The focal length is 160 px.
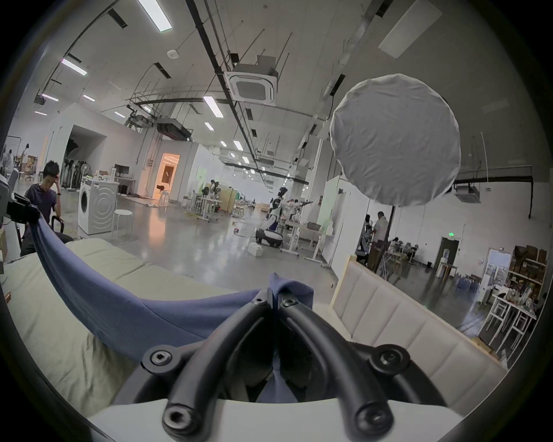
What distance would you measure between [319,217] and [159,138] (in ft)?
25.21

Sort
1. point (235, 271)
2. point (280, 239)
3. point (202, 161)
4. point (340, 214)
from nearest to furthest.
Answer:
point (235, 271) → point (340, 214) → point (280, 239) → point (202, 161)

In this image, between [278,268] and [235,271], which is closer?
[235,271]

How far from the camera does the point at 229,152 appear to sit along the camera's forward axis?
703.9 cm

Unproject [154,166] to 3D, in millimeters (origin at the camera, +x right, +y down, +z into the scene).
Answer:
(-5621, -2529, 5875)

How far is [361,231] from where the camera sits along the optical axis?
2.36 metres

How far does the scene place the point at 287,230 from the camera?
5.78 metres

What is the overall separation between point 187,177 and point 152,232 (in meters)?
4.19

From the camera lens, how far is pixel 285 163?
23.047 ft

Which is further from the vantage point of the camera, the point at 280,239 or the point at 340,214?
the point at 280,239

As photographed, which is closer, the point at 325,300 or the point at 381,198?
the point at 381,198

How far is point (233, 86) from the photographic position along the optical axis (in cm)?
247.5

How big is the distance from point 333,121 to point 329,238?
332.7cm

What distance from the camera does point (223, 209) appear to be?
263.88 inches

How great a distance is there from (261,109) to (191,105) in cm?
296.6

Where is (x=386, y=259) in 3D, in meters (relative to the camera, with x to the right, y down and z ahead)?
(2.635, 0.923, 3.318)

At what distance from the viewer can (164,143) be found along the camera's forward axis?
19.236 ft

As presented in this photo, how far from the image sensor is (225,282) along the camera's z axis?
1.85 m

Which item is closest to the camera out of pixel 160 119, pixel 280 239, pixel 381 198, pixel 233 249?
pixel 381 198

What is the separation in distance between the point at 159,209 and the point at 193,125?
13.453 ft

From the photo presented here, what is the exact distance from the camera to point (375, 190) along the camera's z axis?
949mm

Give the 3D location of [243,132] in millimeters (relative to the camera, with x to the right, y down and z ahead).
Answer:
(-1312, -3520, 5803)

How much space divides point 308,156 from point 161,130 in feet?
21.38
